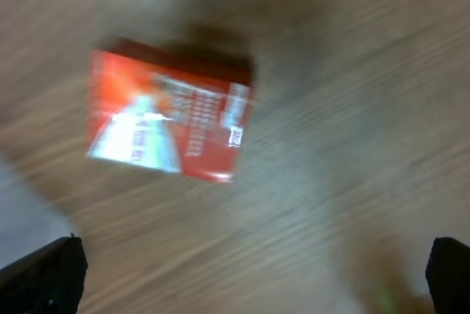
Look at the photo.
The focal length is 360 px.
the 3d offset from hand to the box @ (171, 99) in hand frame
Give it in inches. No need to be exact.
Answer:
2 to the left / 0 up / 5 forward
